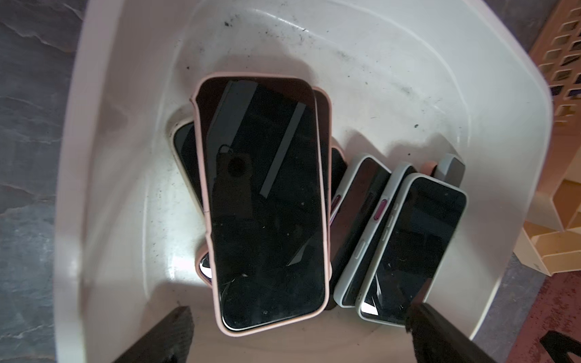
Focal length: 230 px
How far is it from the spot at pixel <100, 275> over to the spot at pixel <394, 120>? Use inches. Roughly is fine. Number only. 10
What's the depth to the spot at pixel <502, 310>? Use inches. Roughly is fine. Number only. 18
distance camera the spot at pixel <35, 70>
Use inches. Roughly is fine. Number only. 5
What's the camera's distance to the spot at pixel <410, 305>? Use inches. Roughly is fine. Number only. 9
The spot at pixel <100, 275>: less than 2 inches from camera? Yes or no? no
Does the spot at pixel <394, 120> or the spot at pixel <340, 33> sit farther from the camera? spot at pixel <394, 120>
Is the gap between the camera and the spot at pixel <345, 312> smaller than 5 inches? Yes or no? no
Estimate, in the real 3D scene, the distance from the spot at pixel <502, 310> to the spot at pixel <340, 33>. Use inches. Roughly is fine. Number only. 24
